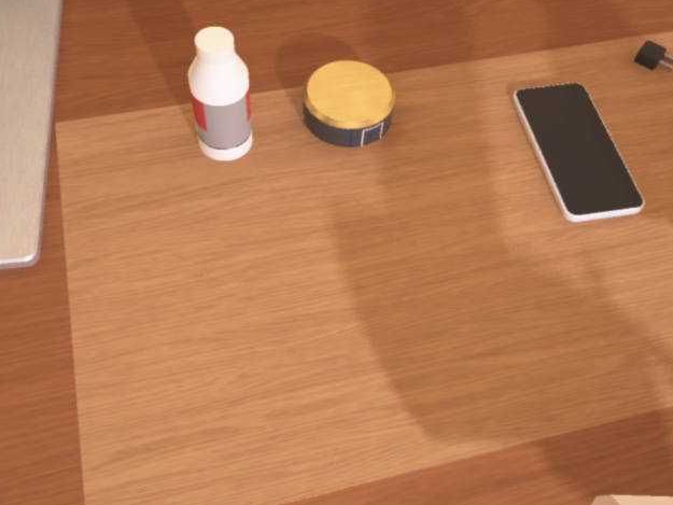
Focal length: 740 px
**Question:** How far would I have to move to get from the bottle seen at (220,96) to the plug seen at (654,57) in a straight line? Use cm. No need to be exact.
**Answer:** ~45cm

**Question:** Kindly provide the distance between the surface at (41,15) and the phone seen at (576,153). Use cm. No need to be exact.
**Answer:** ~54cm

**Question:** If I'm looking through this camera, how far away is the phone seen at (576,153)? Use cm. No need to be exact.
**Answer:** ~68cm

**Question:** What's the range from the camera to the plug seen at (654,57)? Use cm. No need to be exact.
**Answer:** ~75cm

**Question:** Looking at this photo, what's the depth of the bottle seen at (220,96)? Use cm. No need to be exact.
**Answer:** ~60cm

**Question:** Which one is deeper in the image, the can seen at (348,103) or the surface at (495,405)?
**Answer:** the can seen at (348,103)

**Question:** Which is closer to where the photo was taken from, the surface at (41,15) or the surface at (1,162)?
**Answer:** the surface at (1,162)

